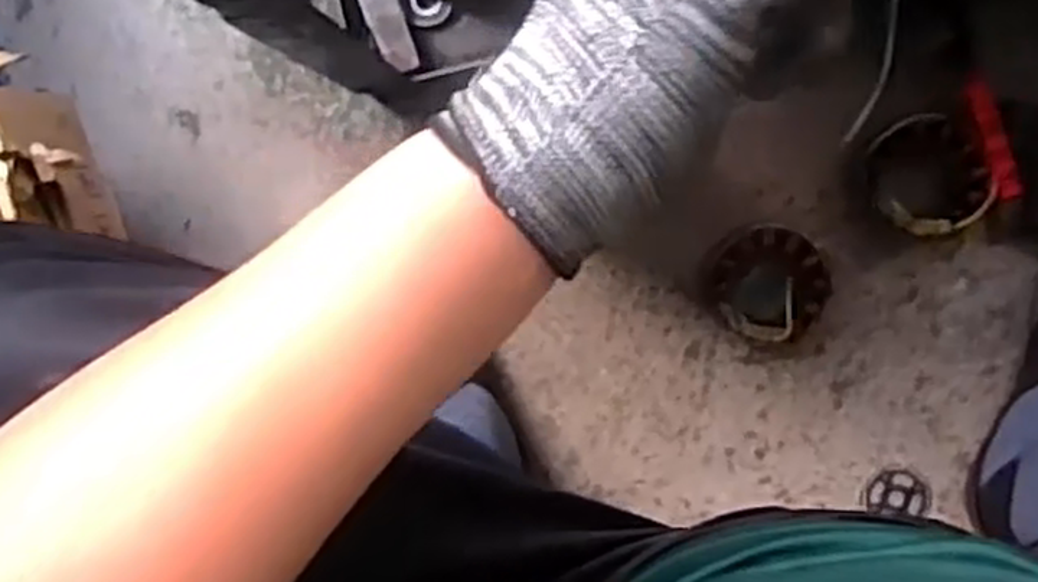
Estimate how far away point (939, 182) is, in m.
0.748
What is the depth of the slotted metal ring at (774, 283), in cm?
78.0
